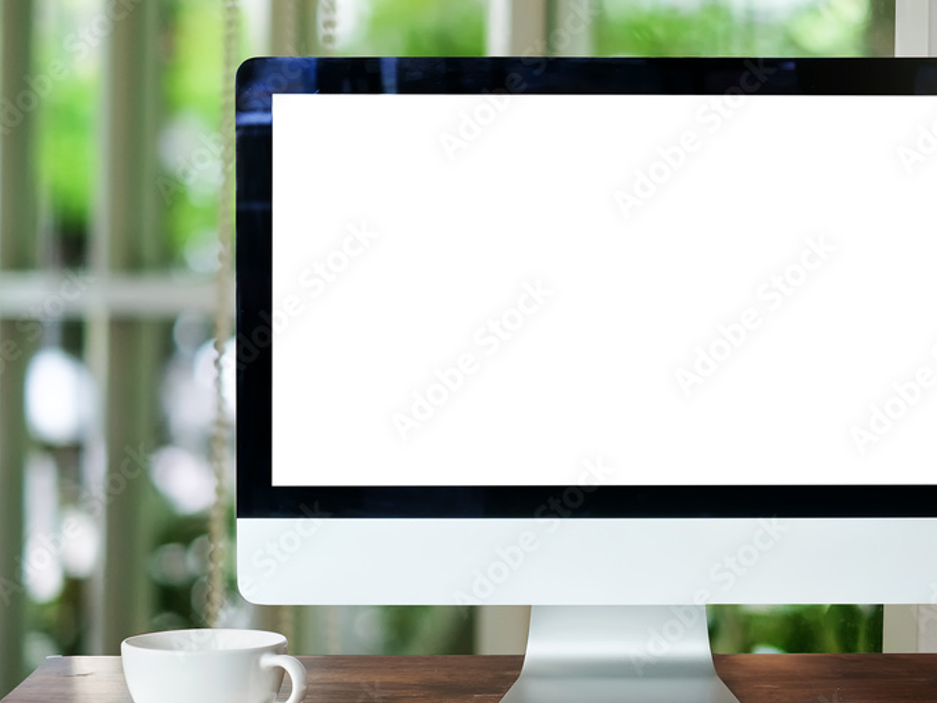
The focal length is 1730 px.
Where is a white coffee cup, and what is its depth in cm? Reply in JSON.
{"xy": [210, 680], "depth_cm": 108.8}
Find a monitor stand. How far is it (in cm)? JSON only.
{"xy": [618, 658], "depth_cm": 123.3}
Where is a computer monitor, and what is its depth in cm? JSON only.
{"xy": [616, 345], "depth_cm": 120.5}
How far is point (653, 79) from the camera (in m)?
1.211
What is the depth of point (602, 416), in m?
1.202
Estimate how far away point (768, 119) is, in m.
1.209
